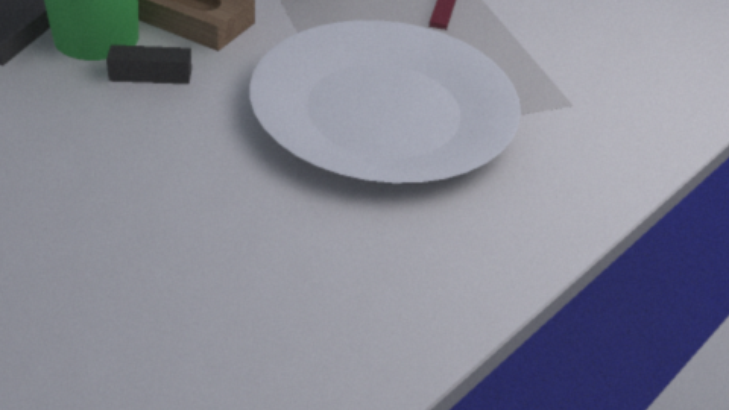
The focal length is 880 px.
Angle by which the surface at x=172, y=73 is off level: 90°
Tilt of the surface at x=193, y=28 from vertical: 0°
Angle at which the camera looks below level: 43°
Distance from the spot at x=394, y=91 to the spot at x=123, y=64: 0.26m
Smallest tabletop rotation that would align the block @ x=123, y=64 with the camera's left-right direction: 3°
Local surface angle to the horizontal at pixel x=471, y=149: 22°
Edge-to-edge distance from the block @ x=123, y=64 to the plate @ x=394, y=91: 0.06m
